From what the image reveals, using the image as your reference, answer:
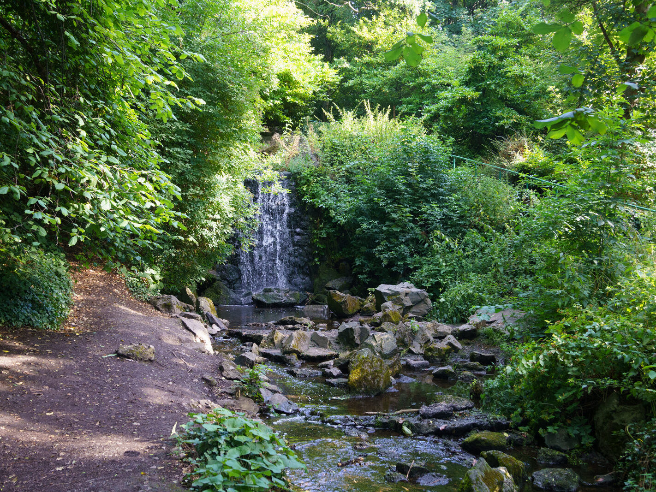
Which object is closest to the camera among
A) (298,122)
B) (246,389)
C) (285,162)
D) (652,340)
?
(652,340)

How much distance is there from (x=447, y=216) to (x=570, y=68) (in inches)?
441

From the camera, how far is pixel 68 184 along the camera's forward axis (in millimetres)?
4105

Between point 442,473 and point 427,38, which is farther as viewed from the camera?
point 442,473

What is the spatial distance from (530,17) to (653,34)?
1780cm

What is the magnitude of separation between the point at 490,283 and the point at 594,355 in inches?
200

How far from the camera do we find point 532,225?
244 inches

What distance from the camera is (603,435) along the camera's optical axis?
13.5 feet

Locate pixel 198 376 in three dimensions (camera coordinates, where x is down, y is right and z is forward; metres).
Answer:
(1.75, -1.74, 5.55)

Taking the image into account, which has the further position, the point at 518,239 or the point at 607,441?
the point at 518,239

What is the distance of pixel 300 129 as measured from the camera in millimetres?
20938

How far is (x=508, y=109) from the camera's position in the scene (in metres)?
16.1

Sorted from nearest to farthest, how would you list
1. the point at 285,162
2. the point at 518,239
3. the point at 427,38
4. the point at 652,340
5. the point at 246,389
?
the point at 427,38
the point at 652,340
the point at 246,389
the point at 518,239
the point at 285,162

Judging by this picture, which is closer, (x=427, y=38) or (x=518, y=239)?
(x=427, y=38)

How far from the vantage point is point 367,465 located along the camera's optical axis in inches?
159

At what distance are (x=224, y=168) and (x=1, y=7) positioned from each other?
5452 millimetres

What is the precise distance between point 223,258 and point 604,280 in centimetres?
881

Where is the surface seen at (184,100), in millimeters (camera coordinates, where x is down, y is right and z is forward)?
(-1605, -1582, 4559)

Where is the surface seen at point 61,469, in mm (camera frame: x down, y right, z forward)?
(1472, -1752, 2723)

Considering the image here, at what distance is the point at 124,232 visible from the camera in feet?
13.9

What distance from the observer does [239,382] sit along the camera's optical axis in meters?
5.51

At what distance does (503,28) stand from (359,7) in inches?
422

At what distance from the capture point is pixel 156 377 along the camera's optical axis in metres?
5.00
